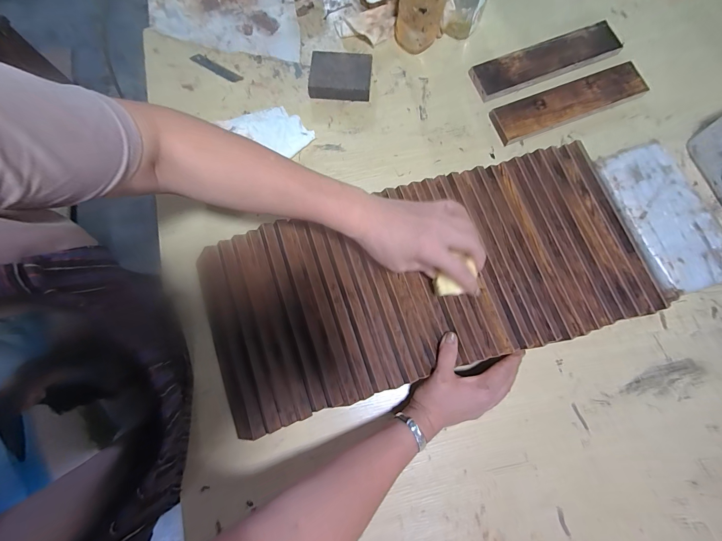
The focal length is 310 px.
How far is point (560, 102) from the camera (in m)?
0.49
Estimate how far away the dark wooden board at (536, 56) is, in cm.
52.8
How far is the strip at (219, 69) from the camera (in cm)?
53.4
